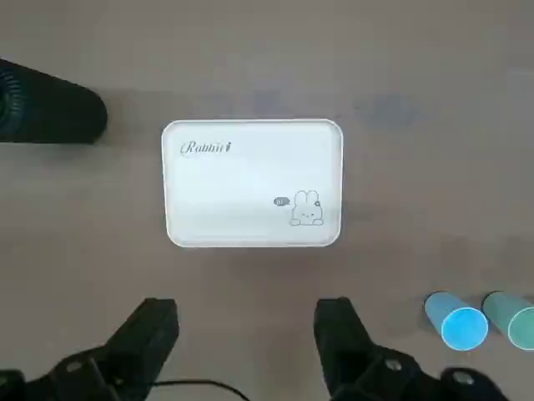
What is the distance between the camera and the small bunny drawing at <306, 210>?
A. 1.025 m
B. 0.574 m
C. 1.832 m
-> B
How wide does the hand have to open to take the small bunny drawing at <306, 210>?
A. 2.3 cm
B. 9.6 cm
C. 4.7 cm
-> C
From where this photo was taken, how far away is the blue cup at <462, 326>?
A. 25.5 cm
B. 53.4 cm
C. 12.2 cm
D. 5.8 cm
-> B
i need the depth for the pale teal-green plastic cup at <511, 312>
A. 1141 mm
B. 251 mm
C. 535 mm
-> C
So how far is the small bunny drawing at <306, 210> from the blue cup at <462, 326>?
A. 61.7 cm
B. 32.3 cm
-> B
